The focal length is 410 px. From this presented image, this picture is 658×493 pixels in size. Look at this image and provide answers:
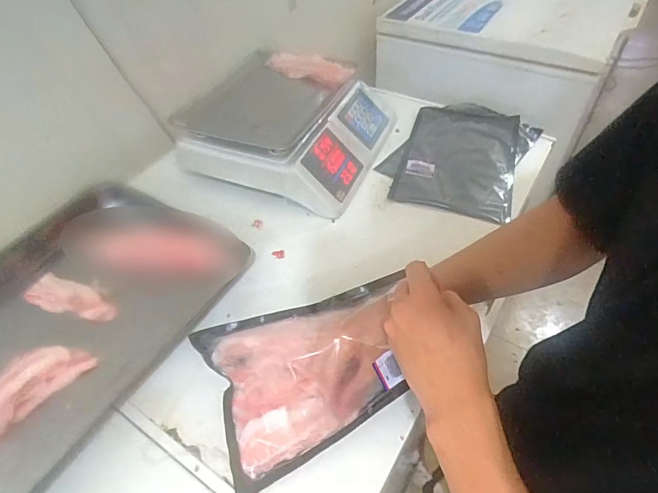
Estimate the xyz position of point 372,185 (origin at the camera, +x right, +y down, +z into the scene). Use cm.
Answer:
(7.8, -10.7, 72.6)

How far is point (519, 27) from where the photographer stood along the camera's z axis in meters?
1.102

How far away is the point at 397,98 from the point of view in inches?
34.82

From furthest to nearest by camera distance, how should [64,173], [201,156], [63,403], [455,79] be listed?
[455,79]
[64,173]
[201,156]
[63,403]

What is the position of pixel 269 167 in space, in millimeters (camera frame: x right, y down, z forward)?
(-95, -127, 662)

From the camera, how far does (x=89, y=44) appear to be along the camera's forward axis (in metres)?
0.660

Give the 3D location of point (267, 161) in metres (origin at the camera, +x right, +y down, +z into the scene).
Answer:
(-0.099, -0.137, 0.664)

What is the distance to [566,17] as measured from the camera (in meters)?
1.171

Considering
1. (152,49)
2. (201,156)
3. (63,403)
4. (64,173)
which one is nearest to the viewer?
(63,403)

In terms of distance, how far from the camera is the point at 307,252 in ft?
2.108

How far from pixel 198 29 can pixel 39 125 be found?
498mm

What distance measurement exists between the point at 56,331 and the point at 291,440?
36.0cm

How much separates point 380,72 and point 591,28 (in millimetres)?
614

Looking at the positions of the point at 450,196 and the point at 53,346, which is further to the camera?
the point at 450,196

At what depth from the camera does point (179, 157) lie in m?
0.711

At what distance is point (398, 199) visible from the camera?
2.328ft

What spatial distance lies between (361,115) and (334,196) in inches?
8.56

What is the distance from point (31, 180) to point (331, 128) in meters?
0.568

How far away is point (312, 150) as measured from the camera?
26.81 inches

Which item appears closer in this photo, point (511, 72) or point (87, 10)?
point (87, 10)

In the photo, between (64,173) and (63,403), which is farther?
(64,173)

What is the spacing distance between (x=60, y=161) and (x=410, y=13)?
1021 millimetres

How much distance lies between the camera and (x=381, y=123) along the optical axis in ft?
2.691
